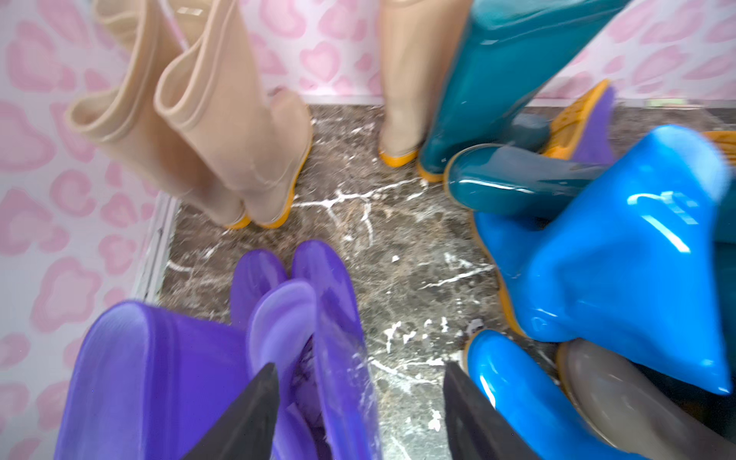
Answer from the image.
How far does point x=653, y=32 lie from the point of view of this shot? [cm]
41.8 centimetres
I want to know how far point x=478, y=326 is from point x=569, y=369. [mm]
116 millimetres
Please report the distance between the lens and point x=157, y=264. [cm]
41.7 centimetres
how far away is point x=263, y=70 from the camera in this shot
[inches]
19.2 inches
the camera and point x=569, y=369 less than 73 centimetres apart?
Yes
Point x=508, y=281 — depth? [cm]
35.0 centimetres
